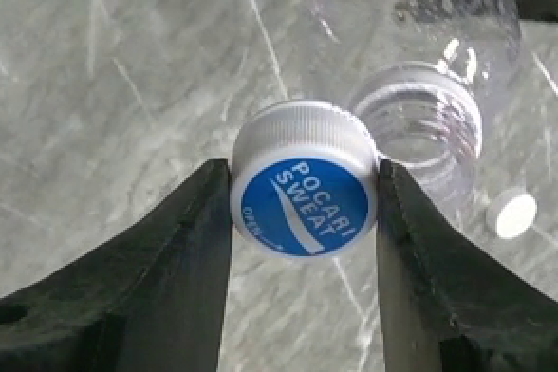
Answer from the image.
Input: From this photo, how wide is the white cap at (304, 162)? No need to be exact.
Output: 3 cm
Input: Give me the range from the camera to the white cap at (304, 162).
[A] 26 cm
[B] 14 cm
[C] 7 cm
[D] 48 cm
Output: B
